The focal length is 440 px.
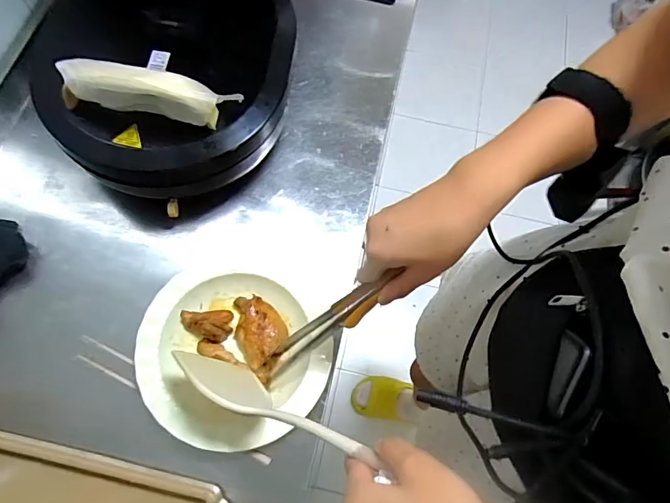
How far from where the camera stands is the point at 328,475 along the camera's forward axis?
115.7 cm

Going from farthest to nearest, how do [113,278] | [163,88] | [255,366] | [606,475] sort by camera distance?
1. [113,278]
2. [255,366]
3. [163,88]
4. [606,475]

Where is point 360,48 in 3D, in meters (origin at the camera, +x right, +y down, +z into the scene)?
(0.038, -0.299, 0.647)

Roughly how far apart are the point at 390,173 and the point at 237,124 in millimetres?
951

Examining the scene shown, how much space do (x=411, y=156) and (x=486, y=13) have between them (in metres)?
0.784

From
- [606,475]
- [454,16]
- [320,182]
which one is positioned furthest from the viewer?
[454,16]

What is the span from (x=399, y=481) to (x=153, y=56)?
1.579 ft

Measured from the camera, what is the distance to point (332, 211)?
1.891 ft

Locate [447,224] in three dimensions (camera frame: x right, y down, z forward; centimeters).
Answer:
(8.0, -1.9, 31.3)

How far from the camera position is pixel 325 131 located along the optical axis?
0.598m

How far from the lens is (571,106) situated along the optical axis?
0.300 m

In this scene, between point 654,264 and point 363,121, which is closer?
point 654,264

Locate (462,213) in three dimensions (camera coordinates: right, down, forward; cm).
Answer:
(9.0, -2.7, 31.0)

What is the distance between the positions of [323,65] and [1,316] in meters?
0.513

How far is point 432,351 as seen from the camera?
25.53 inches

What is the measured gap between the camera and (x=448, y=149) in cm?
142.9

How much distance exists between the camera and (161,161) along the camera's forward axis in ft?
1.487

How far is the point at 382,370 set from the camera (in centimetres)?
125.3

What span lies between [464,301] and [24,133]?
0.600 meters

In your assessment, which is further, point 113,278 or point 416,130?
point 416,130

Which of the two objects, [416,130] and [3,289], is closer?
[3,289]

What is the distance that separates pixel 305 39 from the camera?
0.643 metres

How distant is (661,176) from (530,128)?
0.113 metres
